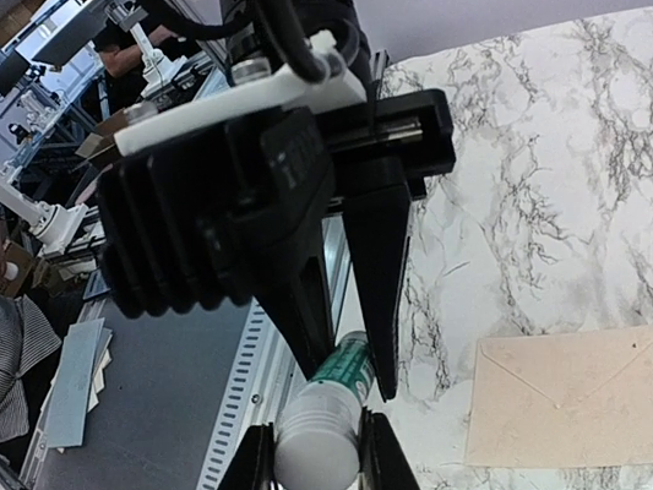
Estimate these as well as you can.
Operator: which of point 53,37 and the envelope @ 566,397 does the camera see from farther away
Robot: point 53,37
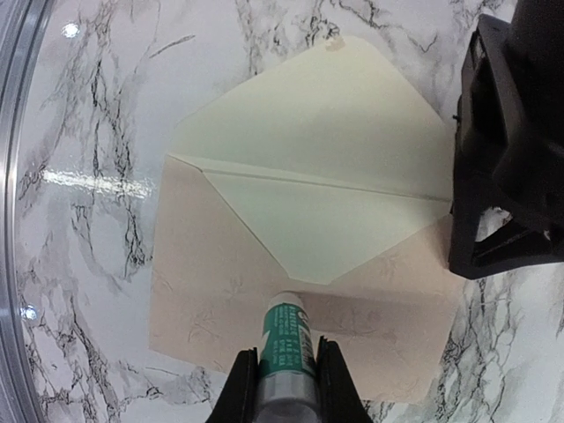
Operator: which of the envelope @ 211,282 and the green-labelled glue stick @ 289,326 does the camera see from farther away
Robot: the envelope
